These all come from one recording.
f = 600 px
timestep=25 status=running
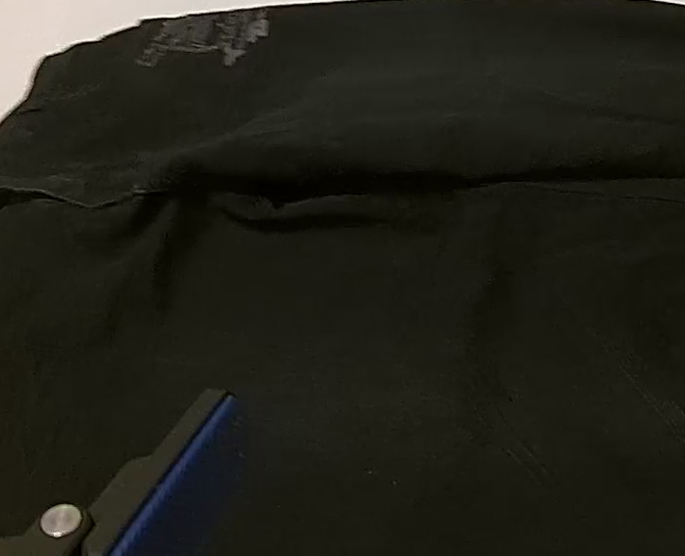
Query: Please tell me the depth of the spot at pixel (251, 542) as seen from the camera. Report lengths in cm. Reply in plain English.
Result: The spot at pixel (251, 542) appears at a camera distance of 26.0 cm.
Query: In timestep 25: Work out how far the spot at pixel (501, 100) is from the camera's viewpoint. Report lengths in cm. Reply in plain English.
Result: From the look of it, the spot at pixel (501, 100) is 31.5 cm from the camera.
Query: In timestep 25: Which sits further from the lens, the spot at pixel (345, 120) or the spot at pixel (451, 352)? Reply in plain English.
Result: Of the two, the spot at pixel (451, 352) and the spot at pixel (345, 120), the farther is the spot at pixel (345, 120).
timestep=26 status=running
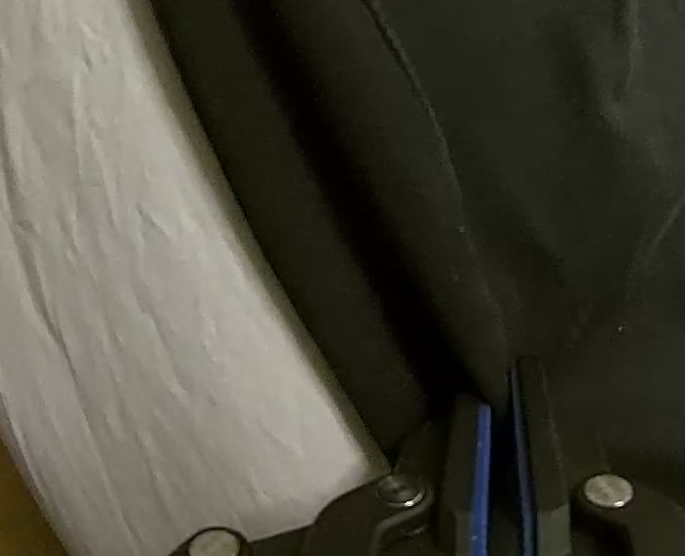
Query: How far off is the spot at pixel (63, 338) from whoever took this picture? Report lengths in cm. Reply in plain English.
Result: Measured from the camera, the spot at pixel (63, 338) is 11.3 cm away.
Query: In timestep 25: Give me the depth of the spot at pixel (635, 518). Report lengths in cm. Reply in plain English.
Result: Along the camera's viewing axis, the spot at pixel (635, 518) is 22.5 cm out.
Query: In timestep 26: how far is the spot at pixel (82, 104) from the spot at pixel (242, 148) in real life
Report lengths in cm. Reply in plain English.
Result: Taking depth into account, the spot at pixel (242, 148) and the spot at pixel (82, 104) are 3.7 cm apart.
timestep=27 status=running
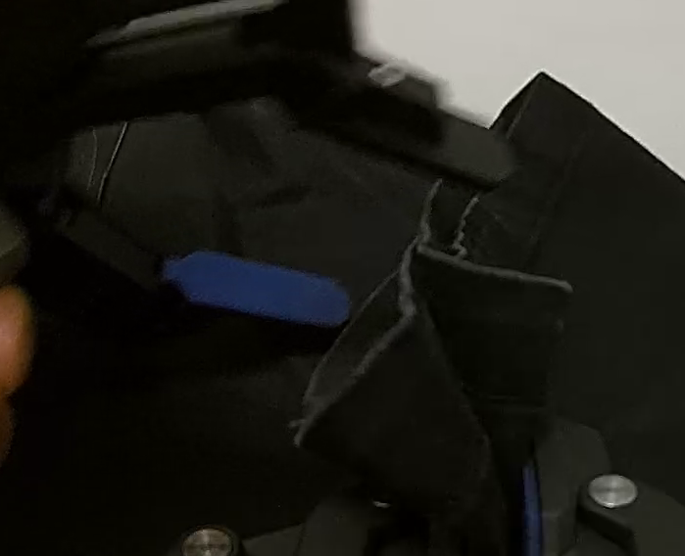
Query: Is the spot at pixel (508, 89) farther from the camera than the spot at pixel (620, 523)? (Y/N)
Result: Y
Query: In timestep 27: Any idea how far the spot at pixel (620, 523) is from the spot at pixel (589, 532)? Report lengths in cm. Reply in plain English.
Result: The estimated distance from the spot at pixel (589, 532) to the spot at pixel (620, 523) is 0.5 cm.
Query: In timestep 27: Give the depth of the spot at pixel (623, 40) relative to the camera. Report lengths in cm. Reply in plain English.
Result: The spot at pixel (623, 40) has a depth from the camera of 43.3 cm.
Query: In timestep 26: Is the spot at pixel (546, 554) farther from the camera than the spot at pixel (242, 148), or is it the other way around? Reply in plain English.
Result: Of the spot at pixel (546, 554) and the spot at pixel (242, 148), the one sitting further away is the spot at pixel (242, 148).
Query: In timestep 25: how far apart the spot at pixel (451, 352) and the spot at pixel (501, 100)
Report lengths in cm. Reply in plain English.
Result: The direct distance between the spot at pixel (451, 352) and the spot at pixel (501, 100) works out to 14.3 cm.
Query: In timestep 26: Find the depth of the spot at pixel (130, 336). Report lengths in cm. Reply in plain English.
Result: The spot at pixel (130, 336) appears at a camera distance of 11.7 cm.
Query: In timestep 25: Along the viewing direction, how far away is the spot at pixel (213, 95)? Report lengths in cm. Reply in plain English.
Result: In camera coordinates, the spot at pixel (213, 95) has a depth of 40.7 cm.
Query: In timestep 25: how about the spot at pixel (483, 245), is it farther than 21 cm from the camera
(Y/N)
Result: Y
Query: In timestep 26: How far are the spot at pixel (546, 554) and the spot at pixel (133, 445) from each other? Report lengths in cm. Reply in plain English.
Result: The 3D distance between the spot at pixel (546, 554) and the spot at pixel (133, 445) comes to 8.1 cm.
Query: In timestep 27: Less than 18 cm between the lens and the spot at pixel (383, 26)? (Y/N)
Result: N
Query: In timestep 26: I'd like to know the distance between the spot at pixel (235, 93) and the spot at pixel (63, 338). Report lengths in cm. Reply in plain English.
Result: Measured point to point, the spot at pixel (235, 93) and the spot at pixel (63, 338) are 6.2 cm apart.
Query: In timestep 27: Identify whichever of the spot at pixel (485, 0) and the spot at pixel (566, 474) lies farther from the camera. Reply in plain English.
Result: For the spot at pixel (485, 0) versus the spot at pixel (566, 474), the deeper object is the spot at pixel (485, 0).
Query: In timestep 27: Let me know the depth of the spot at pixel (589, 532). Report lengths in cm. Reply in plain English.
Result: The spot at pixel (589, 532) sits 7.4 cm from the camera.
